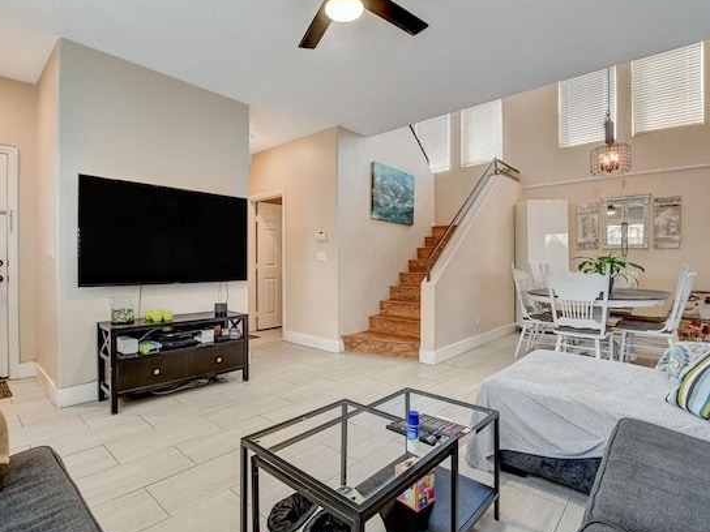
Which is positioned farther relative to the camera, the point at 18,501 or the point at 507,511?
the point at 507,511

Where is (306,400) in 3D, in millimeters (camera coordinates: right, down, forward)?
(-410, 1115, 3061)

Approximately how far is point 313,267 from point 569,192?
456cm

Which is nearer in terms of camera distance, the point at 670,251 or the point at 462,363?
the point at 462,363

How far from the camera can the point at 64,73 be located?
276cm

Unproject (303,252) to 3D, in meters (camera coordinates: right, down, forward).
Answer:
(-0.72, -0.19, 5.11)

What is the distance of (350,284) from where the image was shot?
4.93 m

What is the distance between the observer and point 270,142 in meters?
5.27

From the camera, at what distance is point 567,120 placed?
256 inches

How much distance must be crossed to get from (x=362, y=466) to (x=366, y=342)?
104 inches

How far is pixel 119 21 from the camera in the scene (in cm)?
258

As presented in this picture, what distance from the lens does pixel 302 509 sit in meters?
1.37

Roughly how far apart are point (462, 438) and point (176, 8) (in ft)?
10.1

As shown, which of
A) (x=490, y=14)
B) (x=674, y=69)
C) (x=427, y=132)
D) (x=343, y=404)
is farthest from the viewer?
(x=427, y=132)

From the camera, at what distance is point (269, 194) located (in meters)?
5.54

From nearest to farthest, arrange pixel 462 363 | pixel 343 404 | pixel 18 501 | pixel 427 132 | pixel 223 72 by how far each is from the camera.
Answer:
pixel 18 501 → pixel 343 404 → pixel 223 72 → pixel 462 363 → pixel 427 132

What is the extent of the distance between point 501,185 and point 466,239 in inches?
66.8

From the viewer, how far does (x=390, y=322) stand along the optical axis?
5034 mm

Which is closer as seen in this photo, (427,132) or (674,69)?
(674,69)

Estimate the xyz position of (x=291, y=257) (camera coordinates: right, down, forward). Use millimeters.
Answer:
(-913, -119, 5276)

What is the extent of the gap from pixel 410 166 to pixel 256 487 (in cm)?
560

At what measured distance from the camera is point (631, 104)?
597cm

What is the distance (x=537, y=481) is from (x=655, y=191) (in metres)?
5.57
